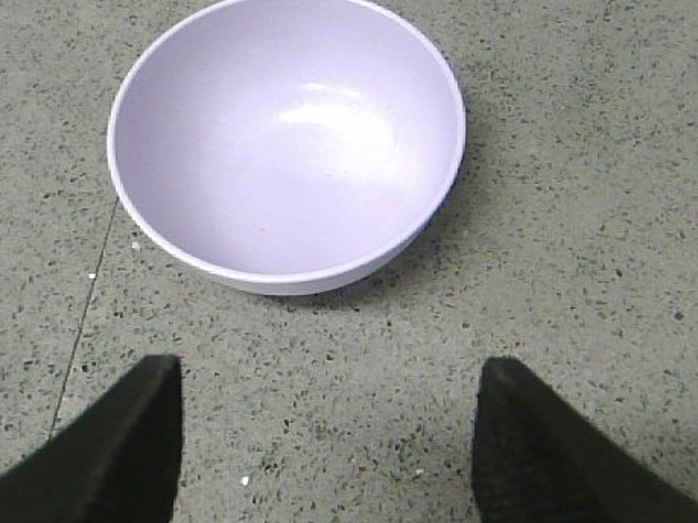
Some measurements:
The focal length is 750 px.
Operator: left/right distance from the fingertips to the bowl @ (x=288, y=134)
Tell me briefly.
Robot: Taken left-right from the claw, the bowl @ (x=288, y=134) is located 18 millimeters left.
